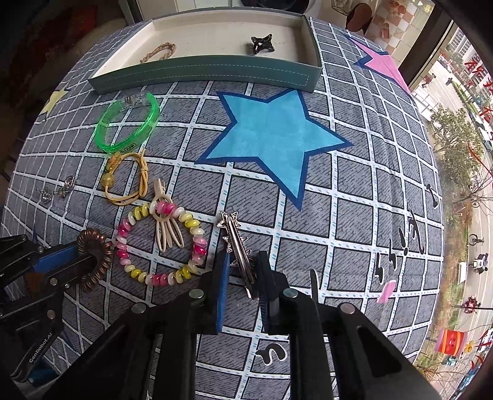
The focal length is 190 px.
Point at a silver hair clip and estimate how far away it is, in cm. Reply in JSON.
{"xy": [235, 242], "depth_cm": 12.7}
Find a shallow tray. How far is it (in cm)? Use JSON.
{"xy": [206, 50], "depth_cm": 18.3}
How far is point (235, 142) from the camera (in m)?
0.15
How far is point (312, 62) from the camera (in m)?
0.16
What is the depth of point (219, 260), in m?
0.11
